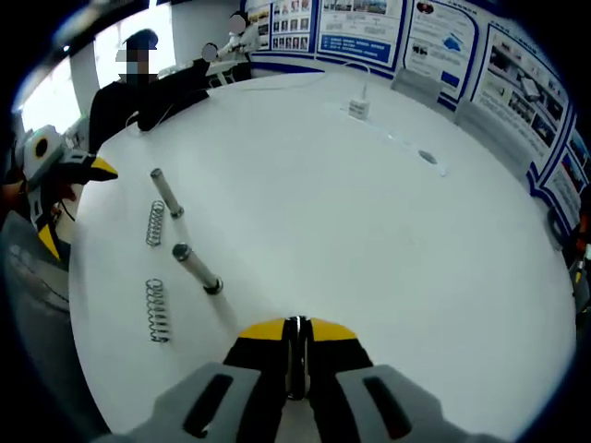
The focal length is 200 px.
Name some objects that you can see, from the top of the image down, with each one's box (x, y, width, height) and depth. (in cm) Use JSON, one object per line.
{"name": "gray chair", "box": [391, 68, 51, 42], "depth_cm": 109.7}
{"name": "gray chair", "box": [208, 68, 28, 21], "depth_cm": 152.3}
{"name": "white plug adapter", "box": [348, 83, 21, 38], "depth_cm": 32.3}
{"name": "metal rod", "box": [151, 168, 33, 51], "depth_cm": 13.5}
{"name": "metal coil spring", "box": [146, 200, 19, 46], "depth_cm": 16.1}
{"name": "metal rod", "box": [173, 243, 50, 51], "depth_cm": 9.2}
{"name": "metal coil spring", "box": [146, 279, 24, 63], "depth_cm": 11.3}

